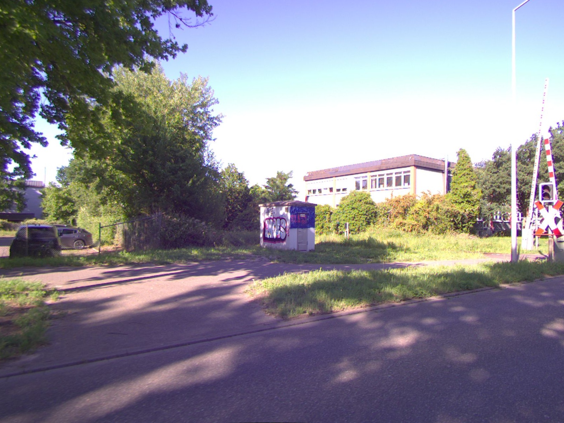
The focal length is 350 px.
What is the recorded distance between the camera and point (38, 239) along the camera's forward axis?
49.7 ft

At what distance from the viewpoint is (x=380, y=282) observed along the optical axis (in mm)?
7512

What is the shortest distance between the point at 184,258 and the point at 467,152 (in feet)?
94.6

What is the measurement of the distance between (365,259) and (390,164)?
29.9m

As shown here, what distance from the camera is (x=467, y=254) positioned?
51.4 ft

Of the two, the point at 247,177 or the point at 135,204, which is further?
the point at 247,177

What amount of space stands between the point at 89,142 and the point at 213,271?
4.23 m

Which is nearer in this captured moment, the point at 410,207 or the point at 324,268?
the point at 324,268

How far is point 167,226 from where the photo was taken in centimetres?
1796

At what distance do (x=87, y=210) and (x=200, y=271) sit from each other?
3901cm

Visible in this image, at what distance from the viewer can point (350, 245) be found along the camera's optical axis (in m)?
18.7

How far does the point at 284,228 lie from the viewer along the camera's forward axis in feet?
58.1

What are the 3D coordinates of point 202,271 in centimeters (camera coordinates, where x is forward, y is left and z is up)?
(933, 217, -157)

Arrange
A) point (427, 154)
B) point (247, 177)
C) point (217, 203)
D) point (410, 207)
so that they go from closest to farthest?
point (217, 203), point (410, 207), point (427, 154), point (247, 177)

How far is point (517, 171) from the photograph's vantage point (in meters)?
32.6

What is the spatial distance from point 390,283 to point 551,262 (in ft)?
24.0

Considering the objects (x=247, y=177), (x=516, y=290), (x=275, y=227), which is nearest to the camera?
(x=516, y=290)

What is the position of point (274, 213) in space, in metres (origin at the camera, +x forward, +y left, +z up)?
(18.47, 0.43, -0.09)

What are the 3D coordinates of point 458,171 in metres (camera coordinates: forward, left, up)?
(31.36, -15.71, 3.39)

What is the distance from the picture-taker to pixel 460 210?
30.2m

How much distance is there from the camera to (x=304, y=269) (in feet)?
32.5

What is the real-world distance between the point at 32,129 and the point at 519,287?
16.5 m

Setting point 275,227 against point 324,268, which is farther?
point 275,227
